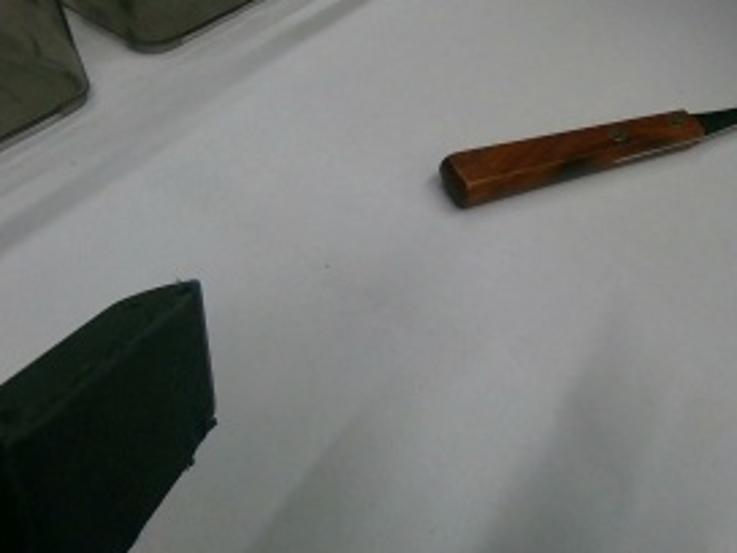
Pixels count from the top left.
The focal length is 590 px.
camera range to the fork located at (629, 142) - 19 centimetres
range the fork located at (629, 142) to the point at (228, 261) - 13 centimetres
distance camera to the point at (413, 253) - 16 centimetres
